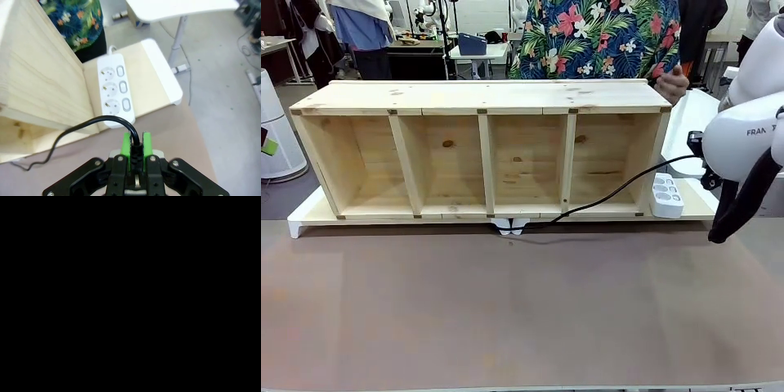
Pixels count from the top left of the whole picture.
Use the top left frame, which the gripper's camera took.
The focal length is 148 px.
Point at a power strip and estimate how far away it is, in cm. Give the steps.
Location: (115, 90)
Edge pixels: (99, 92), (129, 87)
Span in pixels = √((129 − 99)² + (92 − 87)²) = 30 px
Real span ≈ 7.2 cm
Depth = focal length × real span ÷ span in pixels = 148 × 7.2 ÷ 30 = 35.5 cm
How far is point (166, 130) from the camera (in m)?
0.389
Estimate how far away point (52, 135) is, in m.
0.338
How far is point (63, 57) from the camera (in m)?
0.271
